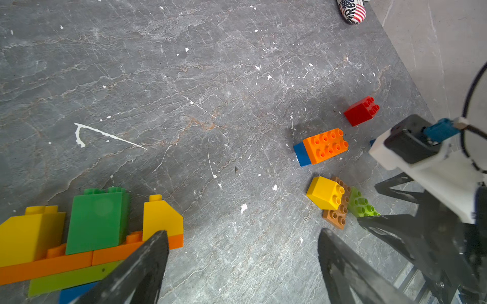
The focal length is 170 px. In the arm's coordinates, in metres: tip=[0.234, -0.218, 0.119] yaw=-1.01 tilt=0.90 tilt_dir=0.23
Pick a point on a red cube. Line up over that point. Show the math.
Red cube: pixel (362, 111)
Where the gripper would land: (206, 228)
Gap right in the image ≈ 0.256 m
Gap up in the image ≈ 0.171 m
Image right, in the arm's axes = (cos(yaw), sin(yaw)) = (cos(-1.01), sin(-1.01)) = (0.532, -0.847)
Image up, in the arm's axes = (-sin(yaw), cos(yaw)) = (0.847, 0.532)
Move = gap right × image right + gap up × image up = 0.256 × (0.532, -0.847) + 0.171 × (0.847, 0.532) = (0.281, -0.126) m
Target = tip + move = (0.234, -0.218) + (0.281, -0.126) = (0.515, -0.344) m
Length of the move = √(0.281² + (-0.126)²) = 0.308 m
Lined up before moving (within 0.02 m)? 0.308 ≥ 0.02, so no
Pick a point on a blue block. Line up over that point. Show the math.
Blue block: pixel (301, 159)
Where the gripper would land: (206, 228)
Gap right in the image ≈ 0.129 m
Gap up in the image ≈ 0.082 m
Image right, in the arm's axes = (cos(yaw), sin(yaw)) = (cos(-1.01), sin(-1.01)) = (0.532, -0.847)
Image up, in the arm's axes = (-sin(yaw), cos(yaw)) = (0.847, 0.532)
Move = gap right × image right + gap up × image up = 0.129 × (0.532, -0.847) + 0.082 × (0.847, 0.532) = (0.138, -0.066) m
Target = tip + move = (0.234, -0.218) + (0.138, -0.066) = (0.372, -0.284) m
Length of the move = √(0.138² + (-0.066)²) = 0.153 m
Lined up before moving (within 0.02 m)? 0.153 ≥ 0.02, so no
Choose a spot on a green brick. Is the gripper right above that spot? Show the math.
Green brick: pixel (99, 222)
Where the gripper would land: (206, 228)
Gap right in the image ≈ -0.089 m
Gap up in the image ≈ 0.009 m
Image right, in the arm's axes = (cos(yaw), sin(yaw)) = (cos(-1.01), sin(-1.01)) = (0.532, -0.847)
Image up, in the arm's axes = (-sin(yaw), cos(yaw)) = (0.847, 0.532)
Move = gap right × image right + gap up × image up = -0.089 × (0.532, -0.847) + 0.009 × (0.847, 0.532) = (-0.040, 0.080) m
Target = tip + move = (0.234, -0.218) + (-0.040, 0.080) = (0.194, -0.138) m
Length of the move = √((-0.040)² + 0.080²) = 0.089 m
Lined up (within 0.02 m)? 0.089 ≥ 0.02, so no
